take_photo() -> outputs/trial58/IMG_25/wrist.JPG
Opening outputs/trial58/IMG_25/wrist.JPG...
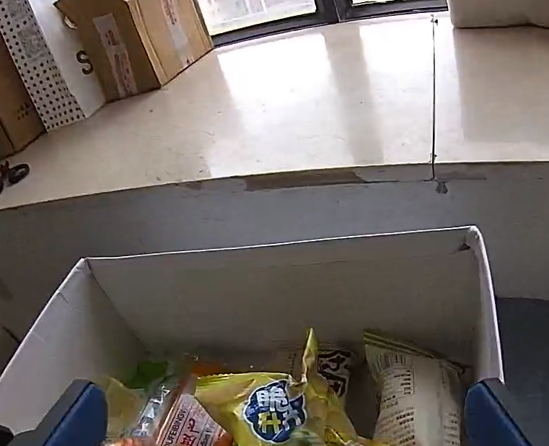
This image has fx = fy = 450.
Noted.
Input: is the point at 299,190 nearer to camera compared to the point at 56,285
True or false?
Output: true
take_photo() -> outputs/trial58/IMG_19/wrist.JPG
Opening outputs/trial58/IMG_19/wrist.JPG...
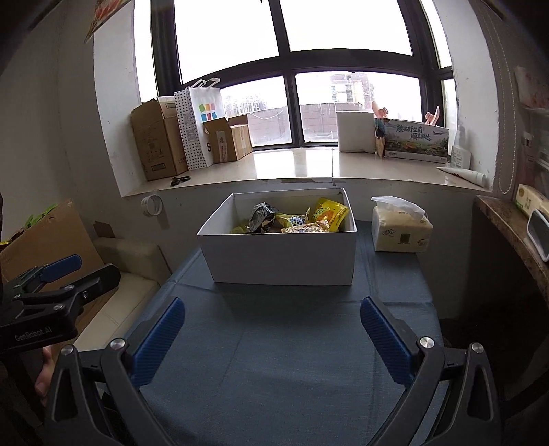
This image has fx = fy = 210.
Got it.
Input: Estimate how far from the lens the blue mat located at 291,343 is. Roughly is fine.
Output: 30 cm
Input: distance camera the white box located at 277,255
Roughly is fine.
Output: 37 cm
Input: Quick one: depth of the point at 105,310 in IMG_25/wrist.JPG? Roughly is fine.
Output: 34 cm
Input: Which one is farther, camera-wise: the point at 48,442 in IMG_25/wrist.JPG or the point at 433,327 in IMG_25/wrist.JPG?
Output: the point at 433,327 in IMG_25/wrist.JPG
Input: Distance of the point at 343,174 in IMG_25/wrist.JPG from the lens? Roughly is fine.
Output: 31 cm
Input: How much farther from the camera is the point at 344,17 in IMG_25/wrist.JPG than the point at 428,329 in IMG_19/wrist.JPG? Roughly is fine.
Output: 50 cm
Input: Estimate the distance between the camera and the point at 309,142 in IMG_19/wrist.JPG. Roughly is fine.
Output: 102 cm
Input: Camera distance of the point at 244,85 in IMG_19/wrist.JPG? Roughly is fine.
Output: 92 cm
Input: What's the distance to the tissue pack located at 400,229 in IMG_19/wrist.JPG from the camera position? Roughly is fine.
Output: 40 cm
